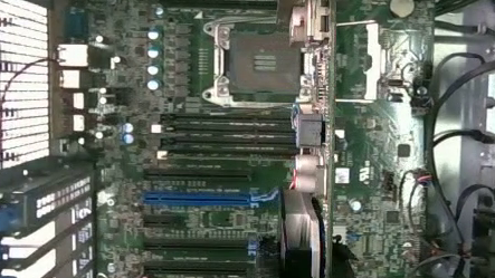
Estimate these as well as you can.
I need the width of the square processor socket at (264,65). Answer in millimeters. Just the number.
60
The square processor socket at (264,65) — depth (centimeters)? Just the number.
36.9
